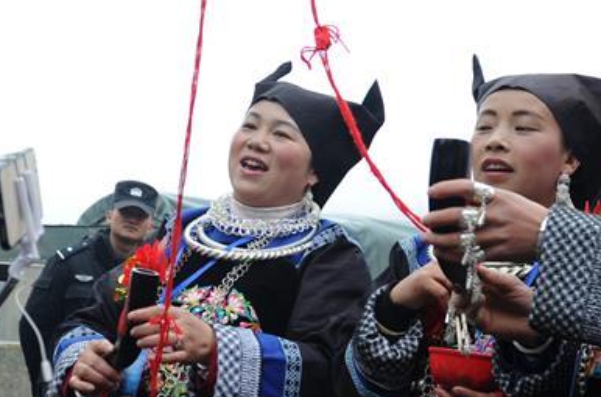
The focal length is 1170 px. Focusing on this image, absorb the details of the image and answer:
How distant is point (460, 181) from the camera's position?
2205 millimetres

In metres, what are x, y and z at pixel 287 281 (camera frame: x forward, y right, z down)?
(3.44, -0.04, 0.24)

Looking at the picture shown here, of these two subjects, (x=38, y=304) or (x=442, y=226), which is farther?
(x=38, y=304)

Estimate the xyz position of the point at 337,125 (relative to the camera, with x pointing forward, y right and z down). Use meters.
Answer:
(3.66, 0.11, -0.23)

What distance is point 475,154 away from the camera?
9.74ft

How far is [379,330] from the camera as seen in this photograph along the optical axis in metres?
2.87

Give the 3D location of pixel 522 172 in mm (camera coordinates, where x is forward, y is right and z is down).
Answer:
(2894, 538, -66)

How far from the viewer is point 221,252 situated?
11.3 ft

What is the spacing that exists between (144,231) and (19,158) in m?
4.20

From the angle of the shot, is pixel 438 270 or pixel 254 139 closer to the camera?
pixel 438 270

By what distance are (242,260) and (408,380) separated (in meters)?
0.74

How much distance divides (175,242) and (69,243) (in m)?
6.18

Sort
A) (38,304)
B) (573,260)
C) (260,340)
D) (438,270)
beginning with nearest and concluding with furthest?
(573,260) → (438,270) → (260,340) → (38,304)

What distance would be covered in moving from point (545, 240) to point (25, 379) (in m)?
4.99

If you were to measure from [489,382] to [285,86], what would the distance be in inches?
54.6

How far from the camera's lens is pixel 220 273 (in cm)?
345

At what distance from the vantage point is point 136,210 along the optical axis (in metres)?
6.28

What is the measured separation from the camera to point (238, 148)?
362 centimetres

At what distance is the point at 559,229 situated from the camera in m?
2.11

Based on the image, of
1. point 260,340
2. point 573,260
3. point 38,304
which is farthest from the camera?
point 38,304

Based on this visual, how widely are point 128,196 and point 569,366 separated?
420cm

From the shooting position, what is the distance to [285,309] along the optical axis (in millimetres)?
3415

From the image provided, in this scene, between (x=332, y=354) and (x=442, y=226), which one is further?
(x=332, y=354)
